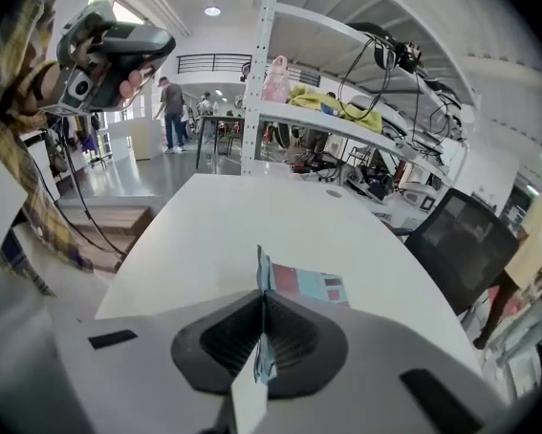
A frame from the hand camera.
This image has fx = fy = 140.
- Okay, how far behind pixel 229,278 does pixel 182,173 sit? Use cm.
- About 153.3 centimetres
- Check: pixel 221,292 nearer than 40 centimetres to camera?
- Yes
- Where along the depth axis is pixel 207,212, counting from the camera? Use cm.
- About 30.5 centimetres
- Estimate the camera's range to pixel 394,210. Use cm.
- About 87.7 centimetres
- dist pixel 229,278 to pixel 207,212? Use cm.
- About 17.5 centimetres
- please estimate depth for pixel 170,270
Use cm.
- About 17.6 centimetres
